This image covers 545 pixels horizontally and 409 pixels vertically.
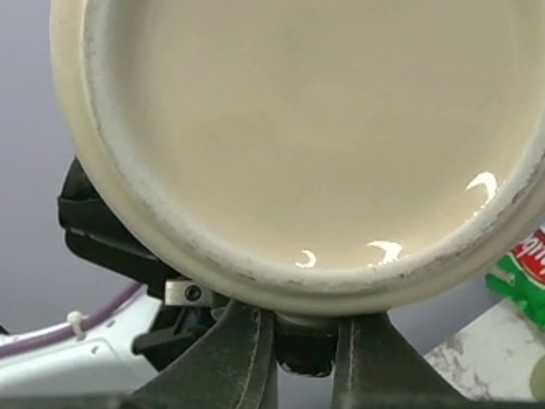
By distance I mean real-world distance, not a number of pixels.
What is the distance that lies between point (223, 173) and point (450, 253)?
38mm

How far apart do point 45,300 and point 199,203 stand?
0.740 metres

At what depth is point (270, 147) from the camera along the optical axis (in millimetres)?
104

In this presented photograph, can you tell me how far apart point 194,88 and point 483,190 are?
49mm

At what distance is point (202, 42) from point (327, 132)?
0.024 metres

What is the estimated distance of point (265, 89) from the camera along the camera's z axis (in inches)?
4.04

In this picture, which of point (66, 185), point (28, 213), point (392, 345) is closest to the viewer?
point (392, 345)

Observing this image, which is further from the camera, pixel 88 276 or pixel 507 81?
pixel 88 276

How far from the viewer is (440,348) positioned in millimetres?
848

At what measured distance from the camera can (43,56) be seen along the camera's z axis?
0.696 m

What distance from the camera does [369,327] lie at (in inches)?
4.02

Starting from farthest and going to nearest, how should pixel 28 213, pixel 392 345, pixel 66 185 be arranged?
pixel 28 213, pixel 66 185, pixel 392 345

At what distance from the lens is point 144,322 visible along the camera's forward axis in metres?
0.390

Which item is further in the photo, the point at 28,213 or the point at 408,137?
the point at 28,213

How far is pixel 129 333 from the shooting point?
1.280ft

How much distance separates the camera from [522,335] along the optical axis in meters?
0.772

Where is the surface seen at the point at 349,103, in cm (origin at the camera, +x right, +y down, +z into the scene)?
(1.2, -1.6, 10.2)

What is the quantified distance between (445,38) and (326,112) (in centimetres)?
2.2

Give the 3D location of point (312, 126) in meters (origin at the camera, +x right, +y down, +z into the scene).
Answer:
(0.007, -0.012, 0.103)

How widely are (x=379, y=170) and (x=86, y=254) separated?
27.3 cm

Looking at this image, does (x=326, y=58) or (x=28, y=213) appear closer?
(x=326, y=58)

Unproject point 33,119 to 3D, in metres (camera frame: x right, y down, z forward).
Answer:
(-0.253, -0.091, 0.719)

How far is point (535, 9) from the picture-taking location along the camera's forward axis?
9.4 centimetres
